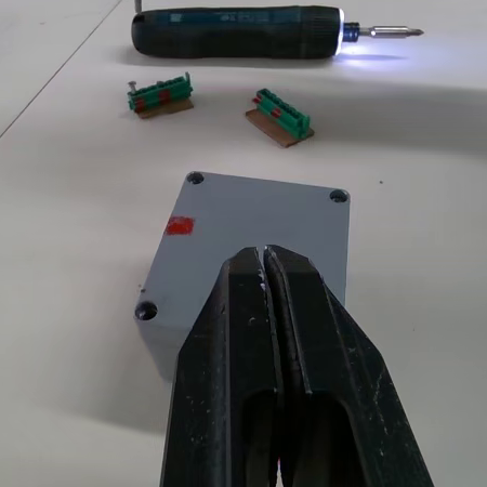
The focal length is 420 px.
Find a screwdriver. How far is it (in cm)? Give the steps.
Position in the image: (295, 31)
Opposite edges: (132, 32), (422, 32)
Size in the image = 422 - 132 = 290 px
Physical size ≈ 24.0 cm
Depth = focal length * physical size / size in the image = 420 * 24.0 / 290 = 34.8 cm
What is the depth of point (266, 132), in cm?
29.1
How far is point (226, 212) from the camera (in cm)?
17.4
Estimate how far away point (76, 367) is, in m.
0.18
